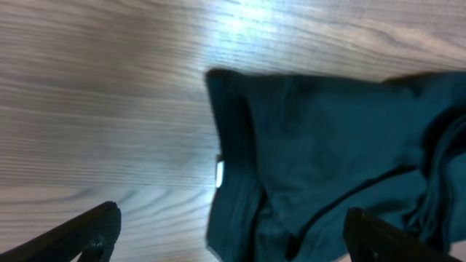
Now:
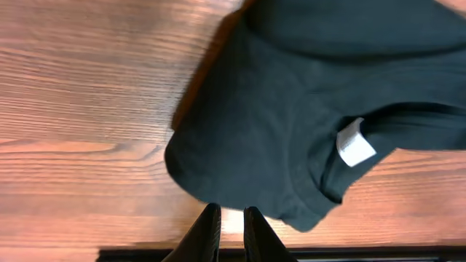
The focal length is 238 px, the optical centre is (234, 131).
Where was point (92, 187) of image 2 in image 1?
hidden
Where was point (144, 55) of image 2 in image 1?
[128, 83]
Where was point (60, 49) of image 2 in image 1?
[32, 73]
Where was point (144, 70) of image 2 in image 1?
[126, 100]
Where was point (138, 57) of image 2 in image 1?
[121, 85]
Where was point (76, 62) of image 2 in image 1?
[50, 89]
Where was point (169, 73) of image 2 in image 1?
[153, 102]
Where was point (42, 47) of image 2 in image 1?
[11, 71]
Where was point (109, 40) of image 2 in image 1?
[91, 66]
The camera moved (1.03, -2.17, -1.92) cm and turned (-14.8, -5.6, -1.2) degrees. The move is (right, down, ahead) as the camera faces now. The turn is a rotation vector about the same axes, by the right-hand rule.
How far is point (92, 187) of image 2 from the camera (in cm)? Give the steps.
Match in image 1: hidden, so can't triangulate
Depth ≈ 27.0 cm
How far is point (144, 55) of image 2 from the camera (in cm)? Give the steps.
Match in image 1: (128, 83)
Lens distortion: small
Without the rotation = (128, 83) rotated by (14.8, 5.6, 1.2) degrees = (148, 15)
Parallax in y = 15 − 55 = -40 px
Pixels from centre = 15 − 131 = -116 px
Depth = (focal length × move down − pixels from centre × move ahead) / parallax = (238 × (-2.17) − (-116) × (-1.92)) / (-40) = (-516.46 − 222.72) / (-40) = -739.18 / (-40) = 18.5 cm
